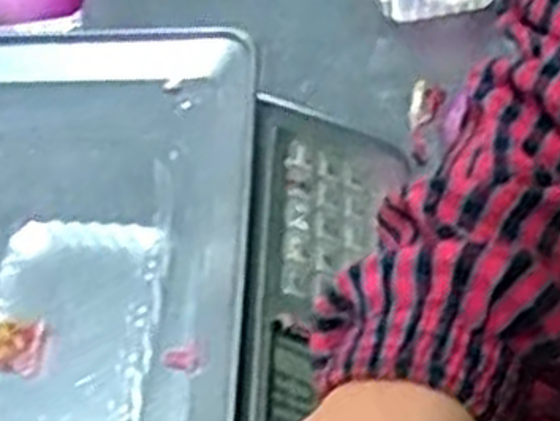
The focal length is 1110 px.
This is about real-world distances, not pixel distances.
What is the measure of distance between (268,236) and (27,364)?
0.145 metres

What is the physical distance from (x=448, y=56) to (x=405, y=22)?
4.1 centimetres

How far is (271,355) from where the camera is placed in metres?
0.581

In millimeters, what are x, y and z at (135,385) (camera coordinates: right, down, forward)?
(-69, 84, 547)

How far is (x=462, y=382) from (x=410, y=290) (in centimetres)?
3.6

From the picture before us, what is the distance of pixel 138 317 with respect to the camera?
1.857ft

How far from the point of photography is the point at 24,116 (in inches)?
25.23

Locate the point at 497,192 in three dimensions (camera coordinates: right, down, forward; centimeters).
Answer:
(7.4, -0.6, 37.6)

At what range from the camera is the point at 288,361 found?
593 millimetres

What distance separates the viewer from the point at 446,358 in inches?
13.39

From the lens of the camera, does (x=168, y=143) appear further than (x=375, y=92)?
No

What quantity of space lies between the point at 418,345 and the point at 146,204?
29.1 cm

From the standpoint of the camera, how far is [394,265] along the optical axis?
0.365m

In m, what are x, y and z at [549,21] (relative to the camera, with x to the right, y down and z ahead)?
(0.100, -0.070, 0.403)

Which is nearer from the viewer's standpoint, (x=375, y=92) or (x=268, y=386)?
(x=268, y=386)

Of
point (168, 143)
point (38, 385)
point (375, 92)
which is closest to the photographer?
point (38, 385)

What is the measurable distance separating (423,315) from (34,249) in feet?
0.991

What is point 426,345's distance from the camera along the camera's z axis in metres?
0.343

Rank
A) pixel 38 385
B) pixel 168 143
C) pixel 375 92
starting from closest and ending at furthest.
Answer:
pixel 38 385 < pixel 168 143 < pixel 375 92

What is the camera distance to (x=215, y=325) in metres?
0.557

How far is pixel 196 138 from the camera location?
2.037ft

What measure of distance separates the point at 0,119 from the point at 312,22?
0.881 feet
